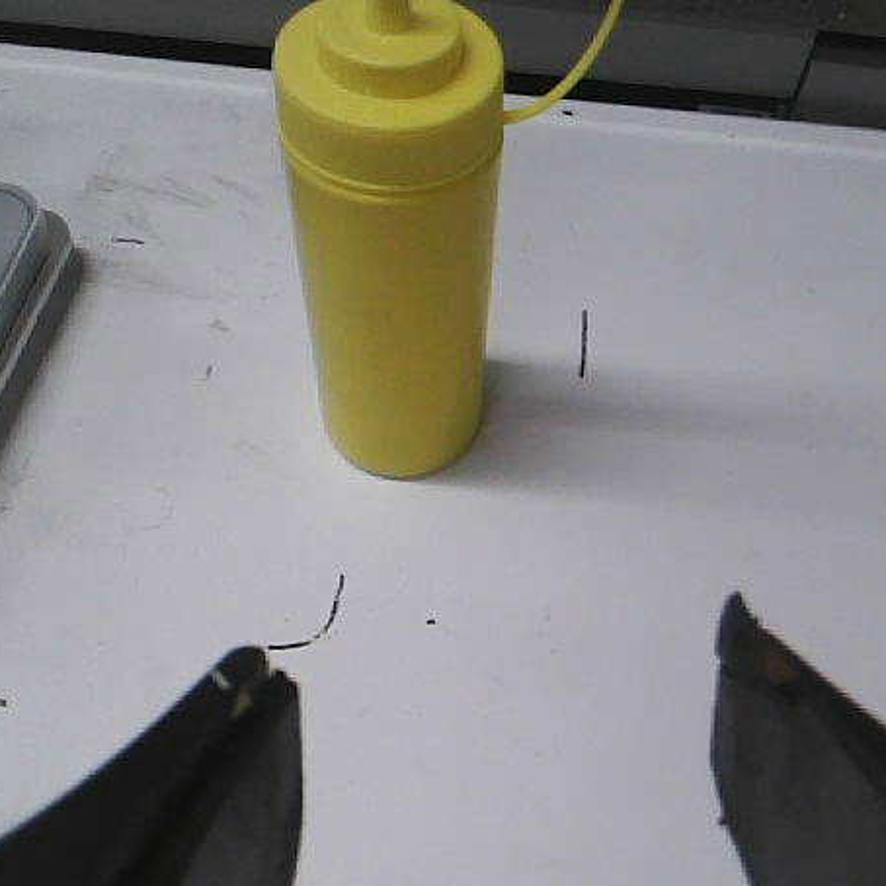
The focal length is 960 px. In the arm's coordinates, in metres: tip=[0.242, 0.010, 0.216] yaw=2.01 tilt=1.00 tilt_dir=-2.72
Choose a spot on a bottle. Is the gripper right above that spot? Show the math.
Bottle: at (391, 86)
Spot straight below the gripper: below the picture
Gap right in the picture ≈ -0.023 m
Gap up in the picture ≈ 0.169 m
Picture right, in the arm's axes = (cos(yaw), sin(yaw)) = (cos(2.01), sin(2.01)) = (-0.425, 0.905)
Picture up, in the arm's axes = (-sin(yaw), cos(yaw)) = (-0.905, -0.425)
Move = gap right · picture right + gap up · picture up = -0.023 · (-0.425, 0.905) + 0.169 · (-0.905, -0.425) = (-0.143, -0.093) m
New position = tip + move = (0.242, 0.010) + (-0.143, -0.093) = (0.099, -0.083) m
Distance to move = √((-0.143)² + (-0.093)²) = 0.171 m
Lined up (within 0.02 m)? 0.171 ≥ 0.02, so no
